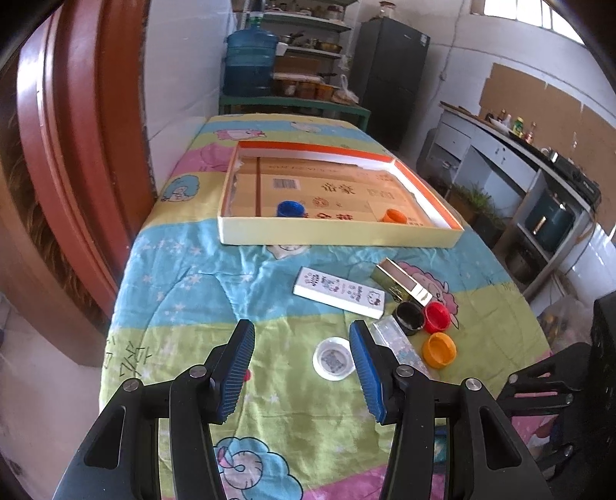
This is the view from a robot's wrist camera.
Locate a gold box and estimate the distance from the camera (centimetres). Answer: (400,283), 20.2cm
If you measured from the camera, would the shallow cardboard tray at (339,240) or the spot at (391,283) be closer? Answer: The spot at (391,283) is closest.
How far is the spot at (268,267) from the spot at (144,175) (centimetres)? Answer: Approximately 20.3cm.
What's the spatial distance between the spot at (196,342) and the spot at (447,242) (centimetres)? Answer: Around 30.8cm.
Give a pixel on an orange cap, and its distance along the optical axis in centimetres. Answer: (394,215), 29.2cm
Is there a white box in this image? True or false? Answer: True
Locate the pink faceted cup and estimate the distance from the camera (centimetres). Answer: The camera can't see the pink faceted cup from here.
